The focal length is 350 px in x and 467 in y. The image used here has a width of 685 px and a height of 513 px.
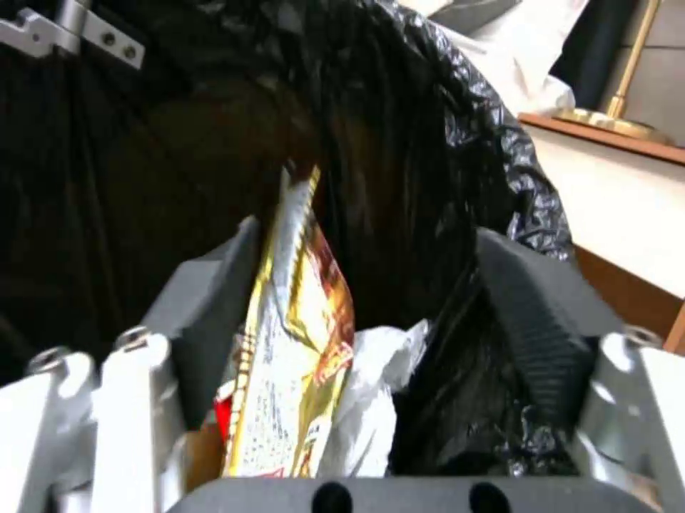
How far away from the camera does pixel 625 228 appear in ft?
1.882

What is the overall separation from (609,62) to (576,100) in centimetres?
8.6

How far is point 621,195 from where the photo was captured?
0.579 m

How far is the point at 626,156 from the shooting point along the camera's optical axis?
1.879 feet

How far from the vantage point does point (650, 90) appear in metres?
0.774

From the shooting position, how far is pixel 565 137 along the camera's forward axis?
66.0cm

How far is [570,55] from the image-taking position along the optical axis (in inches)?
34.46

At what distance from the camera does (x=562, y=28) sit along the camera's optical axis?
80.9cm

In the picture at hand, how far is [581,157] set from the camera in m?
0.635

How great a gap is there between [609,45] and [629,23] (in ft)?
0.147

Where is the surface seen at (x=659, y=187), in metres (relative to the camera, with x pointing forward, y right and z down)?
(0.535, 0.490, -0.082)

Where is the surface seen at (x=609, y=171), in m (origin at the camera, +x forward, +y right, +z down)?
(0.595, 0.457, -0.113)

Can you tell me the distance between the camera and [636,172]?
56.1 cm

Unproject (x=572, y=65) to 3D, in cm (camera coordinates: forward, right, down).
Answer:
(87.5, 58.0, -36.9)

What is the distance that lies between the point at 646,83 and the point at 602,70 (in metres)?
0.089
